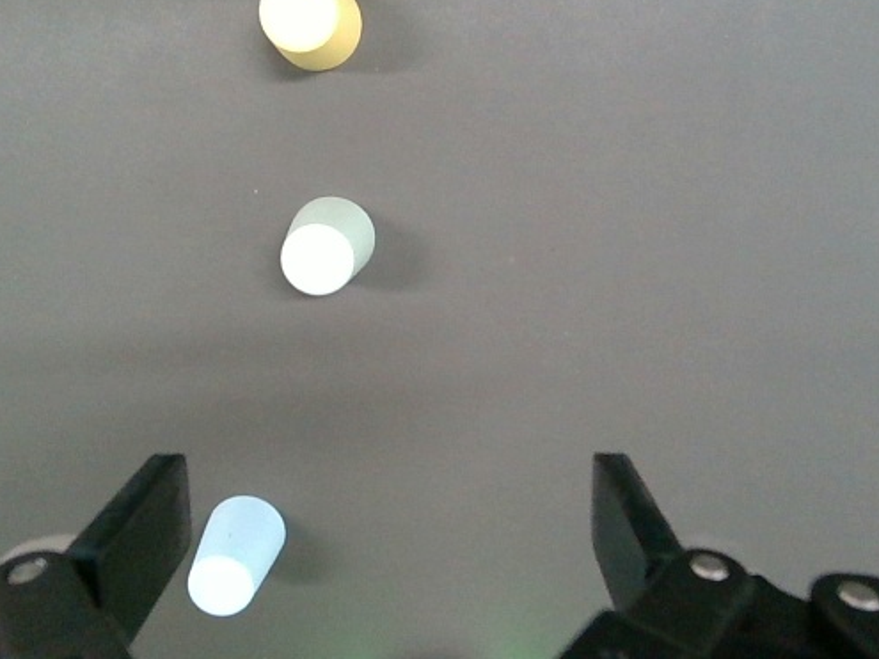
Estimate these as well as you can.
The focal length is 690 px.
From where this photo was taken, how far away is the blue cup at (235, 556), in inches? Depth: 23.0in.
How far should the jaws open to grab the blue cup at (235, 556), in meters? Something like 0.066m.
